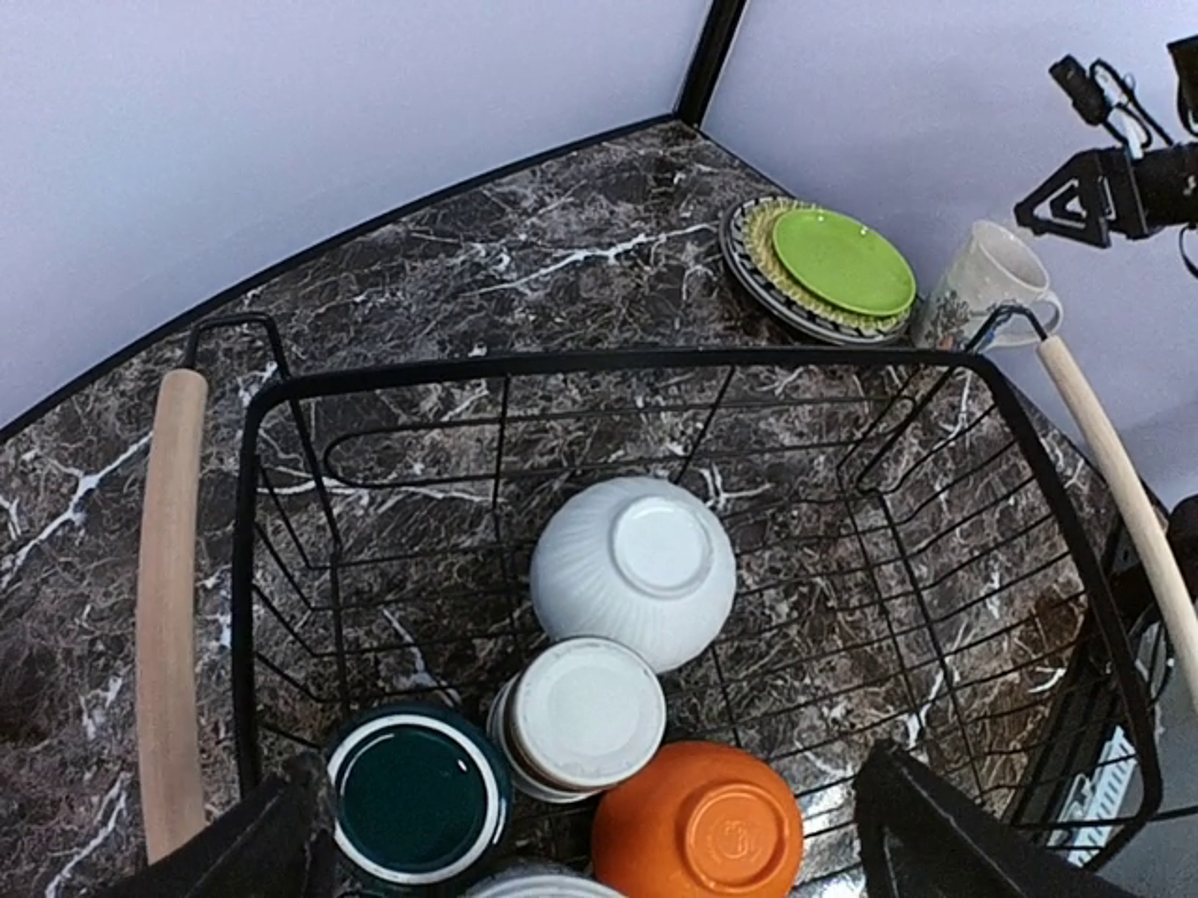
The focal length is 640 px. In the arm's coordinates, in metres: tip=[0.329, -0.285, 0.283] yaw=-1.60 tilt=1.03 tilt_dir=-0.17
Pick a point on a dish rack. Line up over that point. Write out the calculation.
Dish rack: pixel (618, 358)
Where the gripper would land: (509, 815)
Error right in the image ≈ 0.037 m
Error up in the image ≈ 0.196 m
Image right, in the arm's axes = (cos(yaw), sin(yaw)) = (cos(-1.60), sin(-1.60)) = (-0.029, -1.000)
Image up, in the arm's axes = (-sin(yaw), cos(yaw)) = (1.000, -0.029)
Move = error right × image right + error up × image up = 0.037 × (-0.029, -1.000) + 0.196 × (1.000, -0.029) = (0.195, -0.043) m
New position = tip + move = (0.329, -0.285) + (0.195, -0.043) = (0.524, -0.328) m
Length of the move = √(0.195² + (-0.043)²) = 0.200 m
Lined up before moving (within 0.02 m)? 0.200 ≥ 0.02, so no
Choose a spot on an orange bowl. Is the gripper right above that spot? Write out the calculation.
Orange bowl: pixel (697, 827)
Where the gripper would land: (509, 815)
Error right in the image ≈ 0.088 m
Error up in the image ≈ -0.006 m
Image right, in the arm's axes = (cos(yaw), sin(yaw)) = (cos(-1.60), sin(-1.60)) = (-0.029, -1.000)
Image up, in the arm's axes = (-sin(yaw), cos(yaw)) = (1.000, -0.029)
Move = error right × image right + error up × image up = 0.088 × (-0.029, -1.000) + (-0.006) × (1.000, -0.029) = (-0.009, -0.088) m
New position = tip + move = (0.329, -0.285) + (-0.009, -0.088) = (0.320, -0.373) m
Length of the move = √((-0.009)² + (-0.088)²) = 0.088 m
Lined up (within 0.02 m)? 0.088 ≥ 0.02, so no
